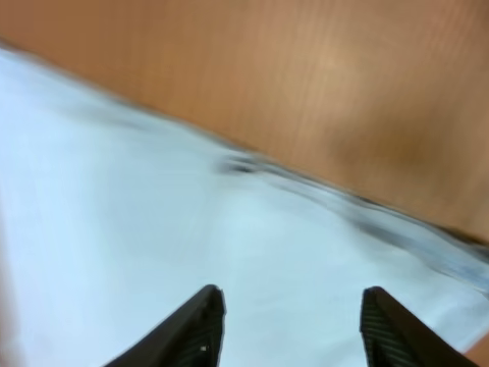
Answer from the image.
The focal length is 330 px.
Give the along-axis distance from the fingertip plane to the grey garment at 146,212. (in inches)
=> Approximately 5.1 inches
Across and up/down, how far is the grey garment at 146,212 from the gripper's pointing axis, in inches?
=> Left 4.1 inches, down 1.8 inches
